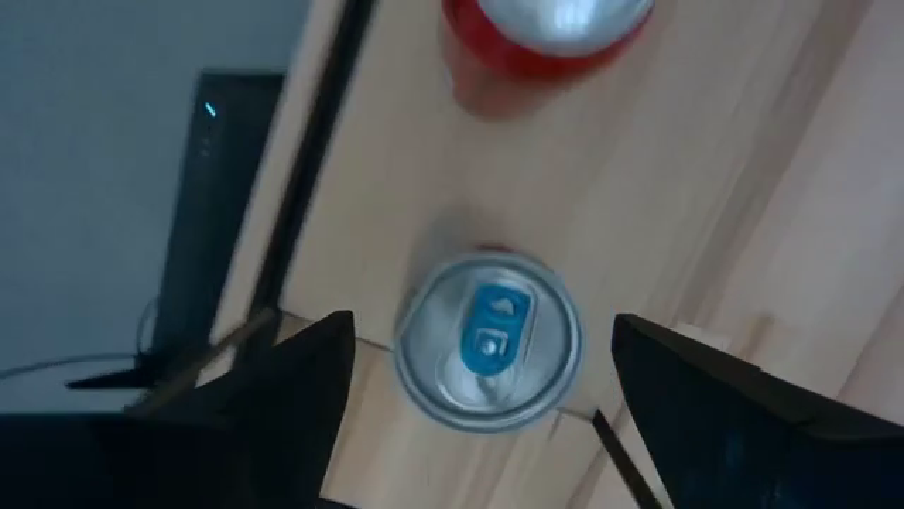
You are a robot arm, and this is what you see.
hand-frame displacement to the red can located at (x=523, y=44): 0.8 cm to the right, 6.8 cm up and 3.6 cm forward
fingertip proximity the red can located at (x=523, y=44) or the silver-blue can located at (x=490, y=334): the silver-blue can
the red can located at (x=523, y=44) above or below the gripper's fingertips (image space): above
